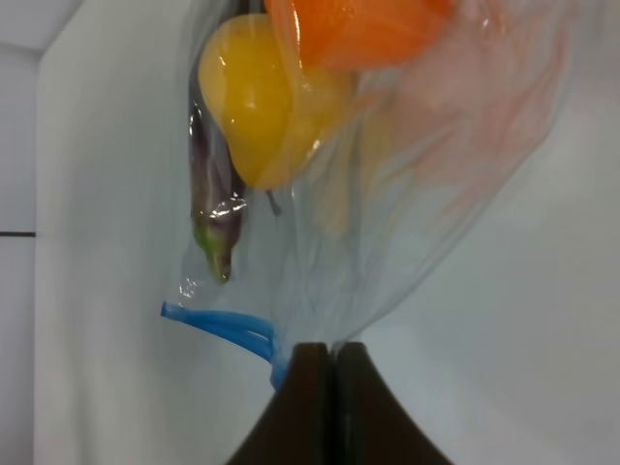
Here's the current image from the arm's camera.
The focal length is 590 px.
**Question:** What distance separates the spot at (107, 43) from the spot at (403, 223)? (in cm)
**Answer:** 42.0 centimeters

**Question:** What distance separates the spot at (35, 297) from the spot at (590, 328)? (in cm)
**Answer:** 70.0 centimeters

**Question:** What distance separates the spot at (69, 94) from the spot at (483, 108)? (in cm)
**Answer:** 54.6 centimeters

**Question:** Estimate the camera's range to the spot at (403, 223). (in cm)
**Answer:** 26.4 centimeters

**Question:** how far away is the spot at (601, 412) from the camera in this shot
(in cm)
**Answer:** 19.4 centimeters

